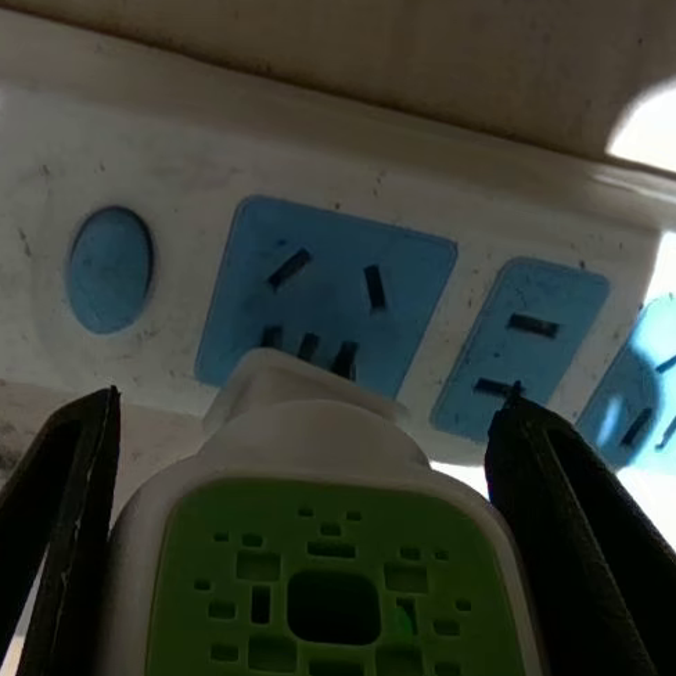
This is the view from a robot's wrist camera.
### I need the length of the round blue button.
2.1 cm

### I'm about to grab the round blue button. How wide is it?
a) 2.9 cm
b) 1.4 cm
b

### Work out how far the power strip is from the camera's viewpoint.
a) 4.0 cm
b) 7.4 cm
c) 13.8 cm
c

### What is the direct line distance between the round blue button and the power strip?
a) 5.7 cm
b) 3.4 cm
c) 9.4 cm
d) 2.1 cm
d

